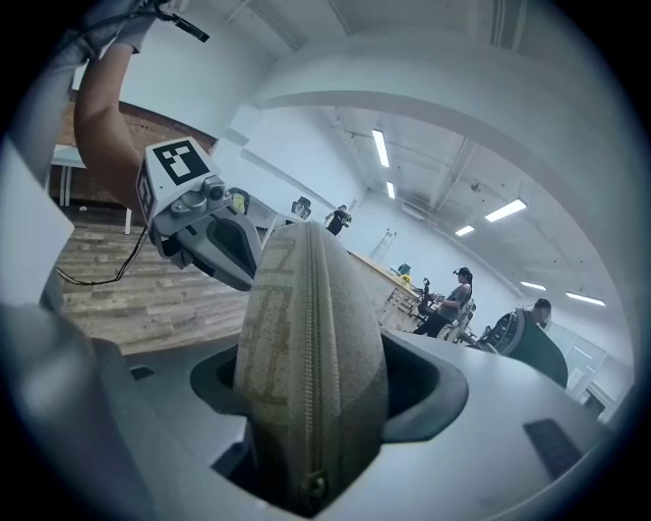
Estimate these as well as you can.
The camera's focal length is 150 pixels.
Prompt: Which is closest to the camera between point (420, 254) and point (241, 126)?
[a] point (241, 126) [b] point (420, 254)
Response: [a]

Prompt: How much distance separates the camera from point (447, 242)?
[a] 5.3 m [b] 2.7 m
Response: [a]

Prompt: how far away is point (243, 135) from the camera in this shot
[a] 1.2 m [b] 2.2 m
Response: [b]

